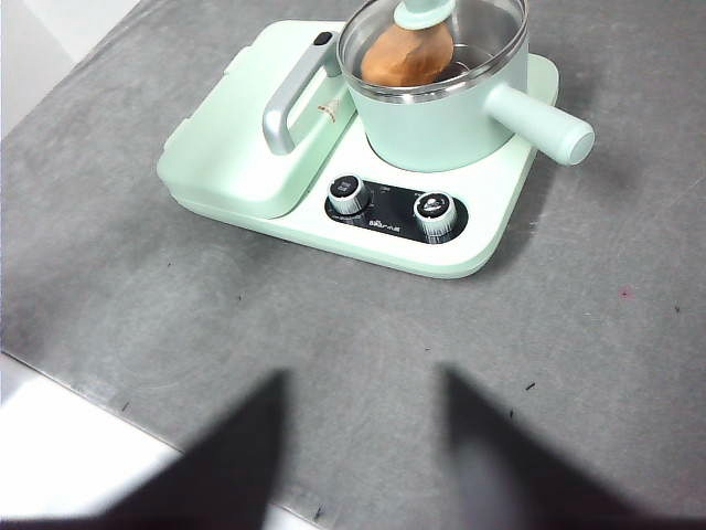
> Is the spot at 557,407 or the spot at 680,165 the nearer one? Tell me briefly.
The spot at 557,407 is the nearer one.
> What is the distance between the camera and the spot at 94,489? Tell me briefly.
42.8 cm from the camera.
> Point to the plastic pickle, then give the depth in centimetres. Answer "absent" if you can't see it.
absent
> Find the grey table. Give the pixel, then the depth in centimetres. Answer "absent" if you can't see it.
134,266, 56.4 cm
